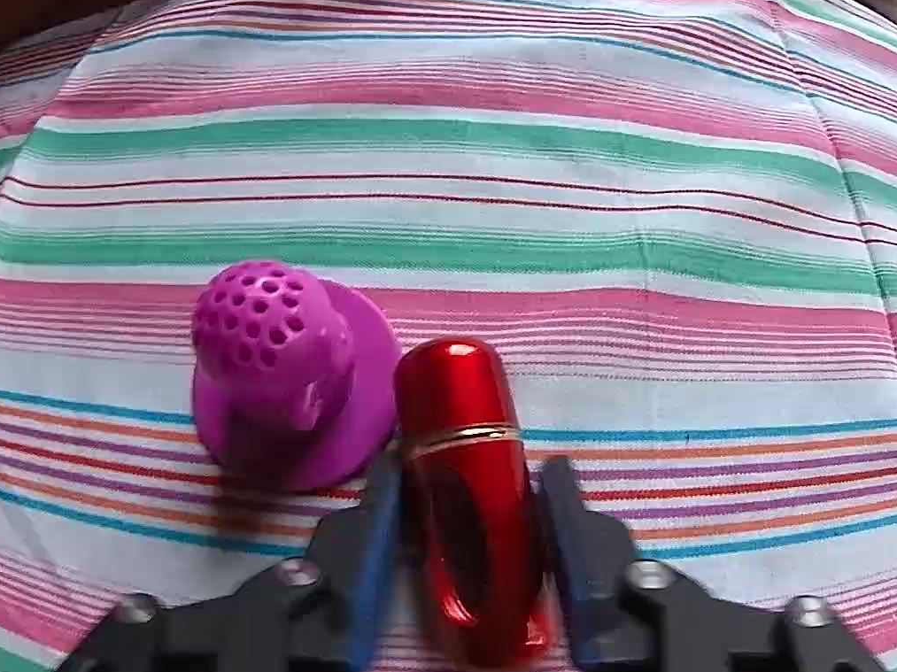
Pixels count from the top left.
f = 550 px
(1) Please work out how wide the red cylinder is. Reply in plain English.
Solution: About 0.022 meters across.
(2) How much distance separates the camera from the red cylinder? Reply in plain English.
Solution: I'd say 0.103 meters.
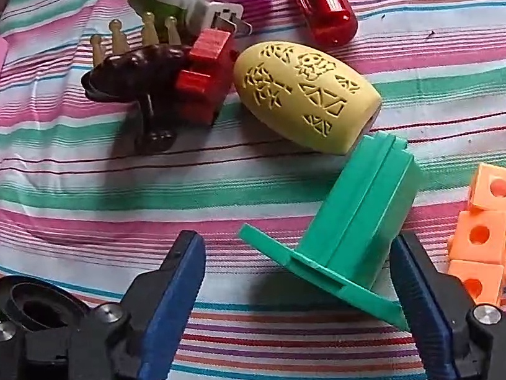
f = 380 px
(3) Please work out how wide the yellow egg is. Reply in plain English.
Solution: About 0.042 meters across.
(4) How much distance separates the camera from the yellow egg? Reply in plain English.
Solution: I'd say 0.160 meters.
